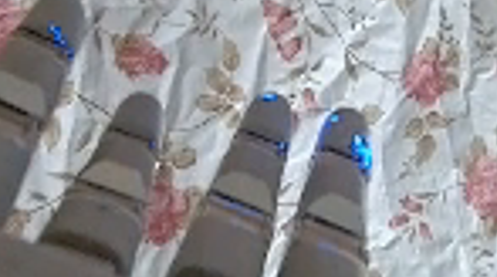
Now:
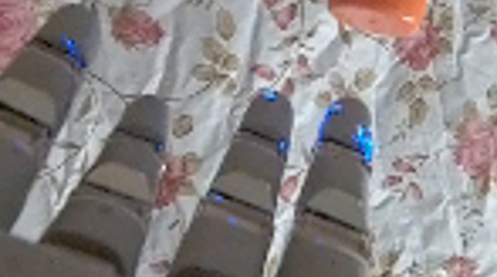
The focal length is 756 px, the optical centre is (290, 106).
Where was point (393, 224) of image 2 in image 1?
[402, 265]
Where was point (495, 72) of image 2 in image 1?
out of view
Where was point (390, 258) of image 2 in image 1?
out of view
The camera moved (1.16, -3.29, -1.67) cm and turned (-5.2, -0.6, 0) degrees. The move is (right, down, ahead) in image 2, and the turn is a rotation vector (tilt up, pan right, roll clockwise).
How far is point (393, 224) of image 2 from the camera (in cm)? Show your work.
Same point in image 1: (402, 265)
Lens distortion: small, but non-square pixels can throw off triangulation
Depth by eye ~ 72.6 cm
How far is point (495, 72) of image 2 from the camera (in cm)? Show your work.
Same point in image 1: out of view, so can't triangulate
Depth by eye ~ 74.0 cm
